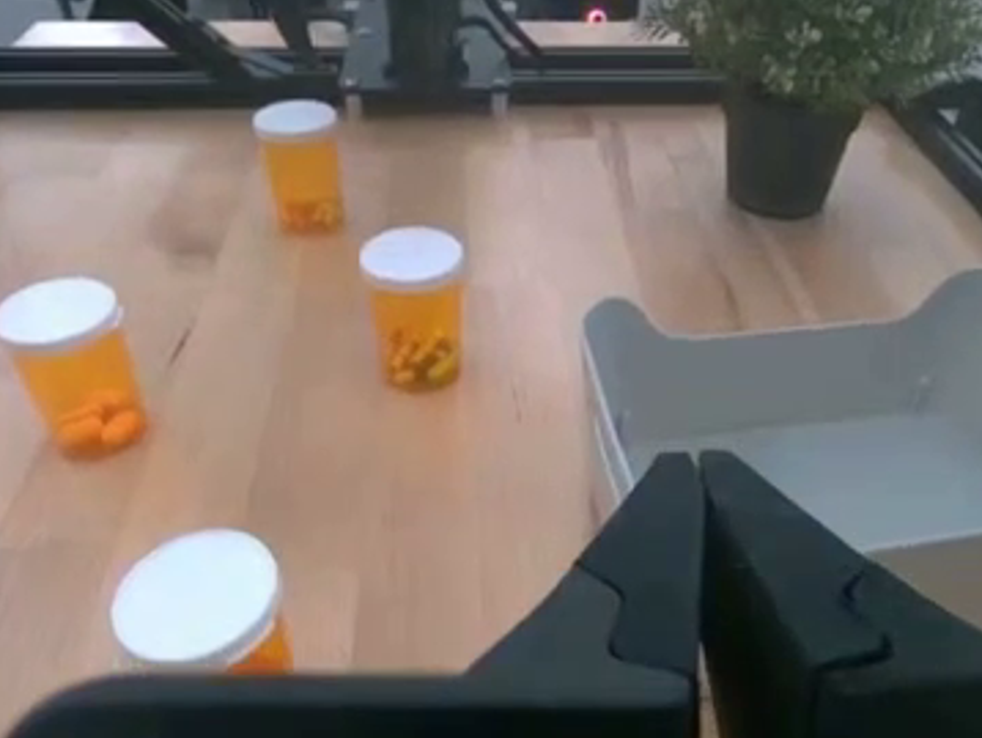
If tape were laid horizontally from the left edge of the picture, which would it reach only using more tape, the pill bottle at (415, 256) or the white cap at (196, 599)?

the pill bottle

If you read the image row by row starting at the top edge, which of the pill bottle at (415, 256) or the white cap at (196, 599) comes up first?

the pill bottle

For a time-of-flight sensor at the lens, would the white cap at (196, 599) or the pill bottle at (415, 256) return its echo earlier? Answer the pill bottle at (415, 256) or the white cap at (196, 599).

the white cap

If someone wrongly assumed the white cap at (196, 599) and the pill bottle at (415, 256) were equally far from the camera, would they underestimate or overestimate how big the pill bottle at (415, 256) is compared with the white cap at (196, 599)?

underestimate

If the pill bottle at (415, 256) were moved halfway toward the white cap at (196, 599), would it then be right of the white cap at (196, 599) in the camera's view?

yes

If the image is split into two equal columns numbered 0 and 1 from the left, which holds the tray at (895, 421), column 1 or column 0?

column 1

